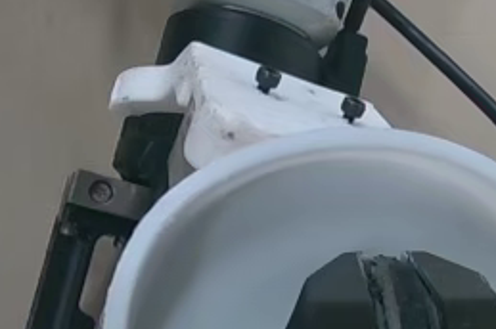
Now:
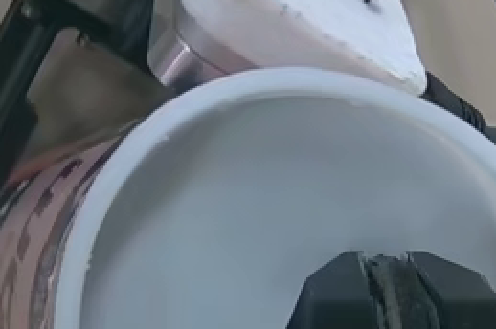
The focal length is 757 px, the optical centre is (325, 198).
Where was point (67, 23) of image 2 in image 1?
[103, 232]
